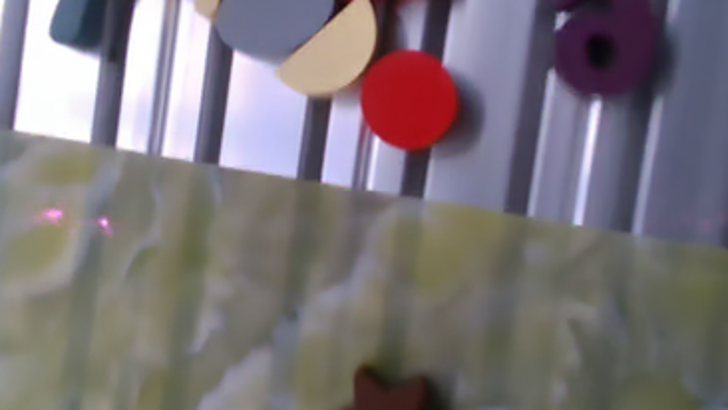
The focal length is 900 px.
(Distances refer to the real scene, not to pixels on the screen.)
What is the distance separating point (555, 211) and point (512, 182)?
0.78 inches

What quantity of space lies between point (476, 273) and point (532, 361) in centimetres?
3.9

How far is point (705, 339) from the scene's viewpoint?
324 mm

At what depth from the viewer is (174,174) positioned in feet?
1.138

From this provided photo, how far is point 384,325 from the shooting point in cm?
33.7

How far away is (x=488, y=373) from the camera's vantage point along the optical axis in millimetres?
333

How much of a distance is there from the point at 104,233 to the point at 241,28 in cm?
9.4

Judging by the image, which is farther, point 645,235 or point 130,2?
point 130,2

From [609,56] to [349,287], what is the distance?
128mm

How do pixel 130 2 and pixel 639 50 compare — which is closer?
pixel 639 50

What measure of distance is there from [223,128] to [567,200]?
0.436 feet

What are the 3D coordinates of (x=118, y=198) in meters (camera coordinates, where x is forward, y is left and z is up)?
(0.349, 0.093, 0.002)

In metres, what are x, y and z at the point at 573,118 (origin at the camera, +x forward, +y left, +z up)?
(0.334, -0.078, 0.032)

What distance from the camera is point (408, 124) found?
0.326 m

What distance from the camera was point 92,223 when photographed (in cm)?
35.0

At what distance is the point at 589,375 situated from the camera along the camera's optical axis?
1.078 feet

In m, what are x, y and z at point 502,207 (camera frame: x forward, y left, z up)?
(0.335, -0.052, -0.001)

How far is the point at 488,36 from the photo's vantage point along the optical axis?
1.109 feet

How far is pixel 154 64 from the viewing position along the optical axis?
0.350 metres

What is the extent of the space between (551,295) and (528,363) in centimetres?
2.7

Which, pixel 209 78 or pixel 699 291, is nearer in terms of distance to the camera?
pixel 699 291
